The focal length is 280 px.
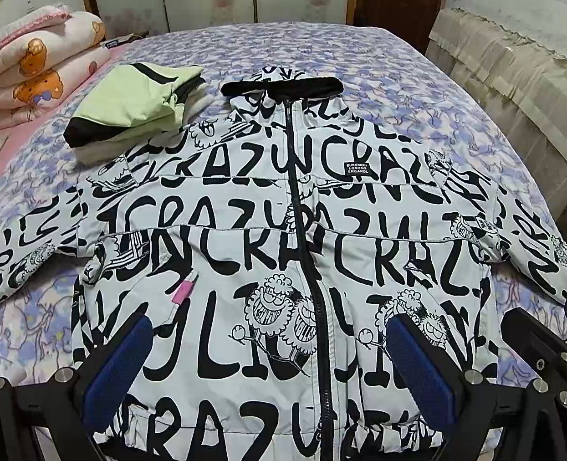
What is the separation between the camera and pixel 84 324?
274mm

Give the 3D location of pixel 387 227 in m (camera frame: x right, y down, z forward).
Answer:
(0.157, -0.006, 0.401)

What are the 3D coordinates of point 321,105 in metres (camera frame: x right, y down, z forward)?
(0.087, -0.280, 0.576)

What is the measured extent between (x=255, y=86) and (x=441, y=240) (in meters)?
0.48

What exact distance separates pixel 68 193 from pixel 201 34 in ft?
3.85

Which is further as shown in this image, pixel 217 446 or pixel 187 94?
pixel 187 94

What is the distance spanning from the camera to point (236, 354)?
11.06 inches

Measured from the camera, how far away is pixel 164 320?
0.29 metres

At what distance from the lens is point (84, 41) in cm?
81.8

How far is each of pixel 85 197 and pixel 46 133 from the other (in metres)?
0.46

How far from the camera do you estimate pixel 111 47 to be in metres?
1.31

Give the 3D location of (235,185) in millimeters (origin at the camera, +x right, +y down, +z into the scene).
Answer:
(-77, -73, 439)

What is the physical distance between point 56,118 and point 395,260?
1.02 m

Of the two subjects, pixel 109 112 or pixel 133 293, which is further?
pixel 109 112

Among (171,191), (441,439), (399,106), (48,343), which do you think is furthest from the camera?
(399,106)

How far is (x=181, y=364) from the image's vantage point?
268mm

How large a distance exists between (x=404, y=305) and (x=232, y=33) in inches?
54.96

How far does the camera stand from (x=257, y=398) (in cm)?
24.5

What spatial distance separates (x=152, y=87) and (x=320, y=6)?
1813 mm

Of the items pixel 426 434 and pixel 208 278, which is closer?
pixel 426 434

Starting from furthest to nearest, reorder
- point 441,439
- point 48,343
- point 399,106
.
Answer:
1. point 399,106
2. point 48,343
3. point 441,439

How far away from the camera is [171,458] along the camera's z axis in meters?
0.20

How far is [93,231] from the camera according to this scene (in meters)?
0.35
